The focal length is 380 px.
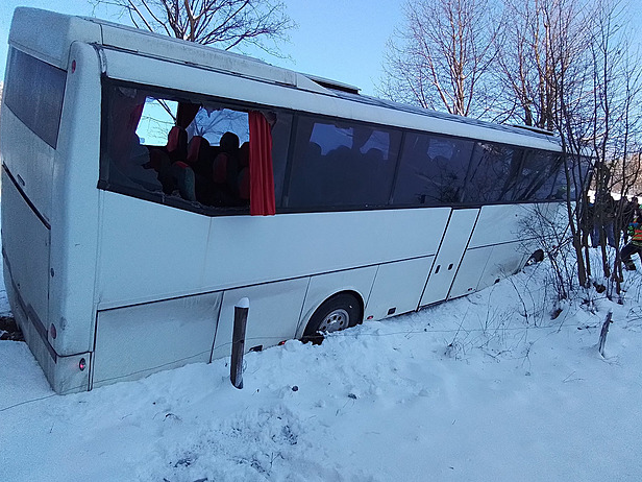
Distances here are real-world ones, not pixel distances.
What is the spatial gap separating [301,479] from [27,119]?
3.73 metres

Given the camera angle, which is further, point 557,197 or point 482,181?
point 557,197

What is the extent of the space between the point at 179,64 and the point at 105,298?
1883 millimetres

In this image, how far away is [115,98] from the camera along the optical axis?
2.64m

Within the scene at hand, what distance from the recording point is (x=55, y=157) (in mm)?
2693

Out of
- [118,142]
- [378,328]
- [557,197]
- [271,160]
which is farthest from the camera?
[557,197]

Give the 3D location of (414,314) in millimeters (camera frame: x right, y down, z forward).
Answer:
(1531, 1206, 6246)

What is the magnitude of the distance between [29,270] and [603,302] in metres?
7.08

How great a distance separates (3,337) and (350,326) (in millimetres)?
3781

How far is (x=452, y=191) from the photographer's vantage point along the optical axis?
18.3 ft

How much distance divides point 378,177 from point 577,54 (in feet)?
31.9

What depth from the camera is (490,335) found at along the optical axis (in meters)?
5.17

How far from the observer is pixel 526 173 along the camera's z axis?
6715 mm

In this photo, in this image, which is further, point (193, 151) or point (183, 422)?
point (193, 151)

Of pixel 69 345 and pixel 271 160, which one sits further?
pixel 271 160

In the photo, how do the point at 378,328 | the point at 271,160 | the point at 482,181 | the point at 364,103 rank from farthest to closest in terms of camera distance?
the point at 482,181 > the point at 378,328 > the point at 364,103 > the point at 271,160

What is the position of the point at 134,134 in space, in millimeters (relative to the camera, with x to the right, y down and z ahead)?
(-1473, -846, 3011)

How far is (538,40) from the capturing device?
1407 centimetres

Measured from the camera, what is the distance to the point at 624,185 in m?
6.07

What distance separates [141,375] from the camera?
131 inches

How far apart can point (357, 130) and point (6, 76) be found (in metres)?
3.86

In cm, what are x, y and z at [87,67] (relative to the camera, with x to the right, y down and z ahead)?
(-152, -113, 247)

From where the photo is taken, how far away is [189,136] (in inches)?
151
